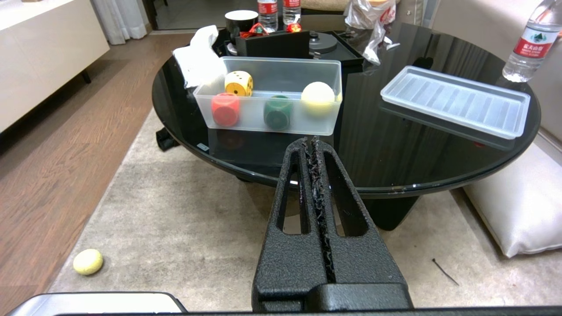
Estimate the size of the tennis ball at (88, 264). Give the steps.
Actual span: about 6.7 cm
Edges: (82, 251), (93, 273)
Span in the image = sqrt((93 - 82)^2 + (273 - 251)^2) = 25 px
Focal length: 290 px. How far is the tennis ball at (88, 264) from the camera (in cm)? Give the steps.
Depth = focal length * actual span / span in the image = 290 * 6.7 / 25 = 77.7 cm
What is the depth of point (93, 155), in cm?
116.6
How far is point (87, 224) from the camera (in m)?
0.899
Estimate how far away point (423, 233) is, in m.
0.851
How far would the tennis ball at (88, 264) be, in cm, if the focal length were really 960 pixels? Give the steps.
Depth = focal length * actual span / span in the image = 960 * 6.7 / 25 = 257.3 cm
